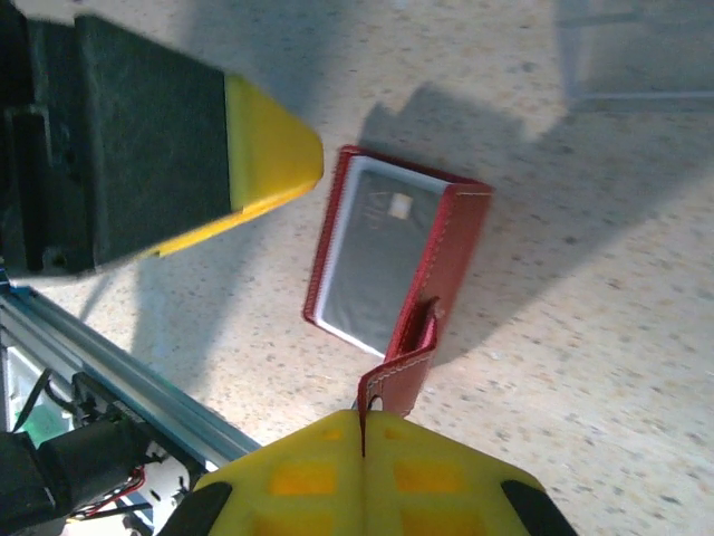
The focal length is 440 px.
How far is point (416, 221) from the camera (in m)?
0.215
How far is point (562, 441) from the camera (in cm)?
19.3
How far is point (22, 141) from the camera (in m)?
0.104
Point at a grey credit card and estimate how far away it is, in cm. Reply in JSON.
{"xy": [387, 222], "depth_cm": 22.3}
